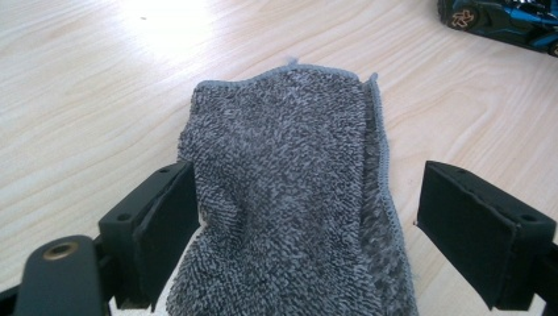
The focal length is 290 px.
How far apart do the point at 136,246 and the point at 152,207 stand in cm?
1.1

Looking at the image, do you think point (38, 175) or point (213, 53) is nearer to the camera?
point (38, 175)

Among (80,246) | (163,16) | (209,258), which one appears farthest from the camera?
(163,16)

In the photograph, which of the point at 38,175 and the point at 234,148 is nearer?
the point at 234,148

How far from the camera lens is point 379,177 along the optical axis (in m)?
0.142

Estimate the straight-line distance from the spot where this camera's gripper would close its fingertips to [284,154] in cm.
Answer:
1.9

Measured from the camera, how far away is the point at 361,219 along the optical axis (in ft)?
0.458

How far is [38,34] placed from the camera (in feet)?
0.709

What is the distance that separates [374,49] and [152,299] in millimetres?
240

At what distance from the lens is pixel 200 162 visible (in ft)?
0.444

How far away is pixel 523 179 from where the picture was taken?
0.189m

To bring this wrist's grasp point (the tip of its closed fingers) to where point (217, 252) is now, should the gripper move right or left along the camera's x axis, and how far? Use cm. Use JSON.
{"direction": "left", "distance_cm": 3.6}

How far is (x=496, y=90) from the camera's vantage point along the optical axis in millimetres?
229

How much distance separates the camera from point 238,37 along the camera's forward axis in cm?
23.3

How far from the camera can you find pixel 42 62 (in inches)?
8.00

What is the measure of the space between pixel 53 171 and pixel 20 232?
0.115 feet

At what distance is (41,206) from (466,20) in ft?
1.144

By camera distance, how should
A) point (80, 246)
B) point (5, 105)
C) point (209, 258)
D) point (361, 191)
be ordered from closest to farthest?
point (80, 246) < point (209, 258) < point (361, 191) < point (5, 105)

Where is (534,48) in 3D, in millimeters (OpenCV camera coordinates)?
(230, -99, 256)

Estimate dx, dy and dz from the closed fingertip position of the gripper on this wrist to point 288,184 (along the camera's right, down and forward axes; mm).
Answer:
(-5, 4, 9)

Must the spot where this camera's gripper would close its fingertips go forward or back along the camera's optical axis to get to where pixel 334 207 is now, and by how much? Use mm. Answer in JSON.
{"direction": "forward", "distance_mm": 26}

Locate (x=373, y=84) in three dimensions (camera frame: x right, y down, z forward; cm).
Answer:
(5.8, -4.5, 17.6)

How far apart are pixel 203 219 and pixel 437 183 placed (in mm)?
96

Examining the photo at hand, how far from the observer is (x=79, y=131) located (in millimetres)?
179

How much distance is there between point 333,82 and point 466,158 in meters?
0.110

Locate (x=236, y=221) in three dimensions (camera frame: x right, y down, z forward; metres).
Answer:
(-0.019, 0.028, 0.127)

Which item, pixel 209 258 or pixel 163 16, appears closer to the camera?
pixel 209 258
